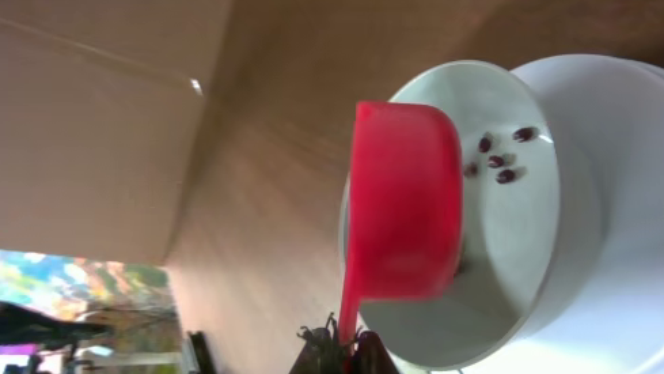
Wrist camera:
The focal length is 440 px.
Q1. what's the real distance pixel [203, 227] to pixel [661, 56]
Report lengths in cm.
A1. roughly 68.7 cm

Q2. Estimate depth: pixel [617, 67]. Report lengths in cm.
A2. Pixel [617, 67] sits about 16.2 cm away.

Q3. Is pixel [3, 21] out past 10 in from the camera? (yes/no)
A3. yes

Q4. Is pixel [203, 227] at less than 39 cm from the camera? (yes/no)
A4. no

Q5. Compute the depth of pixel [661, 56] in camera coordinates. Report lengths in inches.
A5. The camera is 7.3 in from pixel [661, 56].

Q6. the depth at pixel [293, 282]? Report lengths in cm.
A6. The depth is 44.0 cm.

